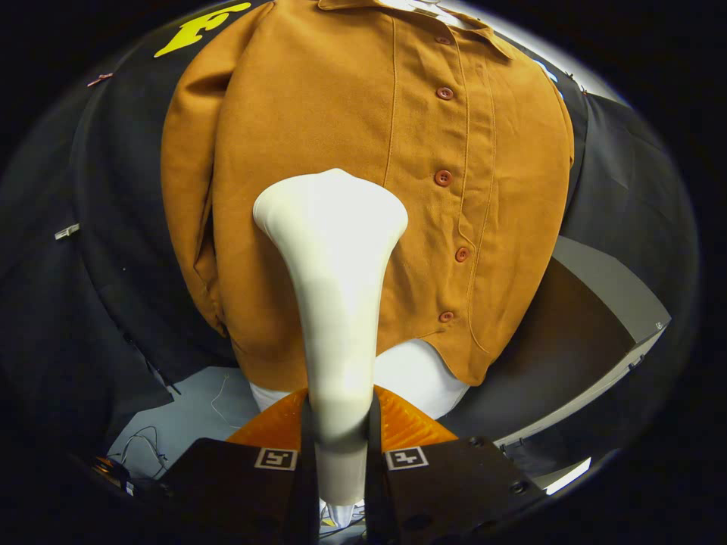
> I want the depth gap: how far behind the steamer at pixel column 332, row 303 is pixel column 417, row 328?
14.8 cm
> Depth check: which is nearer the camera, pixel column 335, row 460 or pixel column 386, row 103?
pixel column 335, row 460
> Is the shirt at pixel column 323, row 121 further back in the scene than pixel column 384, row 302? (yes/no)
no
> Which one is more distant from the lens: pixel column 518, row 268 or pixel column 154, row 228?
pixel column 154, row 228
